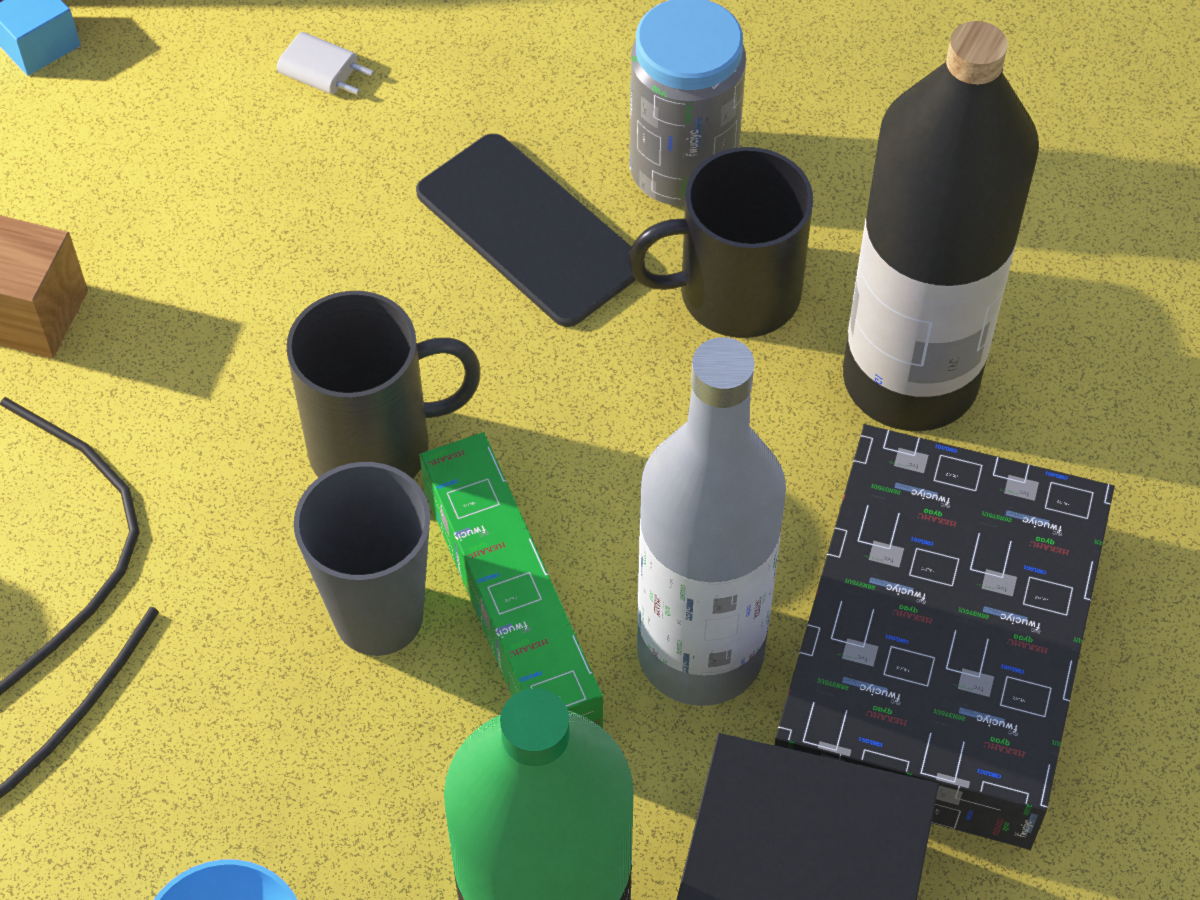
(1) Camera distance of point [710, 431]? In m, please. Format: JSON
Solution: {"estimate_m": 1.14}
(2) what depth is the mug at [730, 270] at
In m, please. Format: JSON
Solution: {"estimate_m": 1.43}
(3) Need the closer of point [162, 339] and the bottle at [939, 237] to the camera. Format: JSON
Solution: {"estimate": "bottle at [939, 237]"}
(4) I'd like the distance from the camera to the jar at [683, 93]. In m, please. Format: JSON
Solution: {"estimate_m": 1.44}
(5) Is point [950, 685] less than 0.8 meters out from the lens? Format: JSON
Solution: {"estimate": false}
(6) How far is point [862, 773] from me, looking through this camera? In m, please. Format: JSON
Solution: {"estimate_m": 1.23}
(7) Estimate, in the real 3D scene, the distance from point [162, 339] to the bottle at [939, 237]. In m, please. Format: JSON
Solution: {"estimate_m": 0.52}
